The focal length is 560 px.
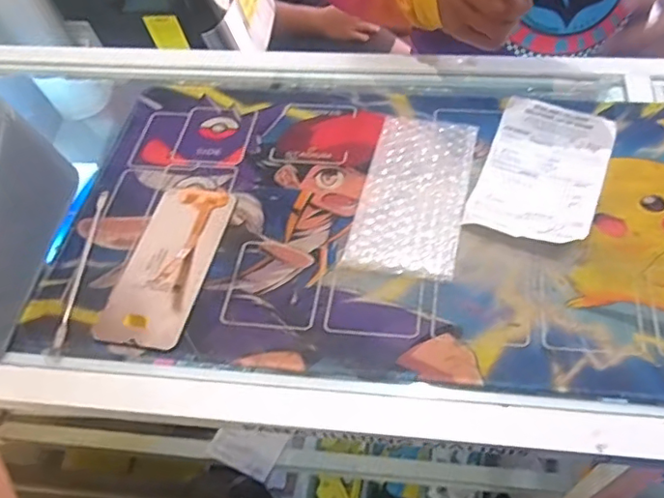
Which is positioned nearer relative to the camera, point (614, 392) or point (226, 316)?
point (614, 392)

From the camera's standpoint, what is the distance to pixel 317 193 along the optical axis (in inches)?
20.45

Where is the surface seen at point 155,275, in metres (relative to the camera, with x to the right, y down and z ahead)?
(-0.147, 0.022, 0.495)

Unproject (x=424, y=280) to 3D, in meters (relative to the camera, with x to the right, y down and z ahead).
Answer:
(0.076, 0.026, 0.450)

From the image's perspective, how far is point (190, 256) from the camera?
499mm

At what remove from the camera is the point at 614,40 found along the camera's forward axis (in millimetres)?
696

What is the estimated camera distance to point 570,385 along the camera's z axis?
38.8cm

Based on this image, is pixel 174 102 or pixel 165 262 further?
pixel 174 102

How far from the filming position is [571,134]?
494 mm

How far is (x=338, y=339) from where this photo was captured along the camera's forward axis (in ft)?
1.437

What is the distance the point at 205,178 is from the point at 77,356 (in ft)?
0.613

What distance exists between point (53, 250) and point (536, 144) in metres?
0.443

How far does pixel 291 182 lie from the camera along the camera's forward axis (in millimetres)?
531

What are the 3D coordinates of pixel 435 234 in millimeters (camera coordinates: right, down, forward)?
(87, -12, 465)

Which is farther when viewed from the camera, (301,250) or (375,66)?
(375,66)

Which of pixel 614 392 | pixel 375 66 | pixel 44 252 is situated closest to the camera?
pixel 614 392

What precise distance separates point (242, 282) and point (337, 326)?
0.303 ft

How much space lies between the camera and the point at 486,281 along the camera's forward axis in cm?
44.1

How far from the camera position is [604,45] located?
700 mm

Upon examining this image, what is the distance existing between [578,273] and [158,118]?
440 mm

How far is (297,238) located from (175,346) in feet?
0.427

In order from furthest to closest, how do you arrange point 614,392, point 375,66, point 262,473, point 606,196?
point 262,473 → point 375,66 → point 606,196 → point 614,392

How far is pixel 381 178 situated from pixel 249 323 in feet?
0.558
